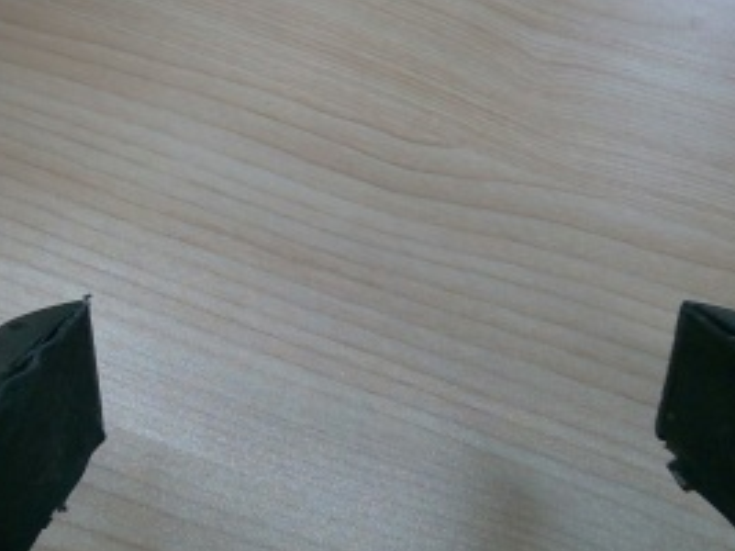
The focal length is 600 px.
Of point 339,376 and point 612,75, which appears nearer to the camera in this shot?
point 339,376

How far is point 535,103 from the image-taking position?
0.616 ft

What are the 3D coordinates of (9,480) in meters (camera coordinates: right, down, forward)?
(-0.041, 0.024, 0.065)

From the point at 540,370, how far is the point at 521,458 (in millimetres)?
22

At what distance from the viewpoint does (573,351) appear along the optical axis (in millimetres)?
147

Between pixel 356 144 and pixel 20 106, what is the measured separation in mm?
93

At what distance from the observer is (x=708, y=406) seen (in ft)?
0.272

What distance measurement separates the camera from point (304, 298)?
0.142 metres

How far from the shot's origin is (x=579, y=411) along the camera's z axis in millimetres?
139

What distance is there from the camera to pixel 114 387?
0.124 m

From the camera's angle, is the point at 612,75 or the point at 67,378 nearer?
the point at 67,378

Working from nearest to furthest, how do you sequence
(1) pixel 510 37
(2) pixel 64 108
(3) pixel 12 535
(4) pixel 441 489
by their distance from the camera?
(3) pixel 12 535
(4) pixel 441 489
(2) pixel 64 108
(1) pixel 510 37

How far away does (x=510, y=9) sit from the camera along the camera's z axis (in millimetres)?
209

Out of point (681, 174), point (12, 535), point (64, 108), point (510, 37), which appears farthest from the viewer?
point (510, 37)

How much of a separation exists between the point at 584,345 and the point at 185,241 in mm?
100

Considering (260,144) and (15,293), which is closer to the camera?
(15,293)

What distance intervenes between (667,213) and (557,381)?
66 mm

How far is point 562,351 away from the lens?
146 mm

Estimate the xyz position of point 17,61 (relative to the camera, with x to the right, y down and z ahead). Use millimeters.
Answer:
(-100, -61, 165)

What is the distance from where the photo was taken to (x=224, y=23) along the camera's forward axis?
185 mm

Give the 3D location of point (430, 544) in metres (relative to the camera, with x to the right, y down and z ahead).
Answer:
(0.012, 0.053, 0.119)

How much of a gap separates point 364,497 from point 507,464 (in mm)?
32

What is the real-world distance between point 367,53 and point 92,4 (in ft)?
0.285
